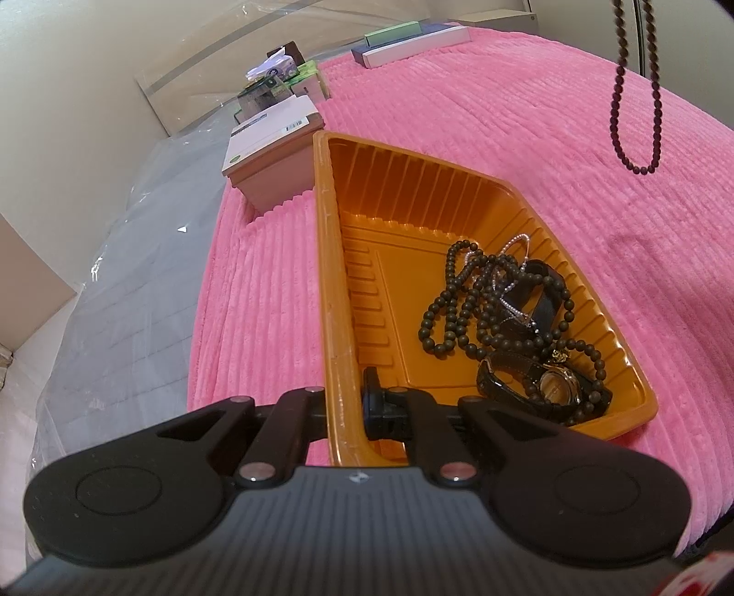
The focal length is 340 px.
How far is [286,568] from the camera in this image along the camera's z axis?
0.116ft

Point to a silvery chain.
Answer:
[516,243]

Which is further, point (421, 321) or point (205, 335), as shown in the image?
point (205, 335)

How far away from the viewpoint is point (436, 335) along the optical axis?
225mm

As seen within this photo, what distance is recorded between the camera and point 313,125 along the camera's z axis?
0.44 m

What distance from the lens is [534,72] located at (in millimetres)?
549

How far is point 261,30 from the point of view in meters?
1.34

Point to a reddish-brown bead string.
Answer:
(636, 115)

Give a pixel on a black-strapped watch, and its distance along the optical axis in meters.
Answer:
(551, 390), 0.187 meters

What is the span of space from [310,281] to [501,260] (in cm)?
21.0

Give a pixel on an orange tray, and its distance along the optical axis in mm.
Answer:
[330,284], 142 mm

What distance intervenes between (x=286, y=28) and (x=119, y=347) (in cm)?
170.5

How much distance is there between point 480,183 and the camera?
29.4 cm

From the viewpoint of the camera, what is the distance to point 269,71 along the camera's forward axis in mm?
757

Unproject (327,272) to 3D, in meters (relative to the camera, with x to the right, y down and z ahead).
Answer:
(-0.014, -0.008, 0.147)

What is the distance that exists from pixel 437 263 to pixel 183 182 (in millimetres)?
835

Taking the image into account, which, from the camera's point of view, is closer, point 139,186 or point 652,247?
point 652,247

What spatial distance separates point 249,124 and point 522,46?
30.08 inches

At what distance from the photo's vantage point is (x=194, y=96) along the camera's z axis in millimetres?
1487

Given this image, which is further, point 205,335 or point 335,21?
point 335,21

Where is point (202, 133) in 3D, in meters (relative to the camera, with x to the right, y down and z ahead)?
(-0.636, -0.633, 1.157)
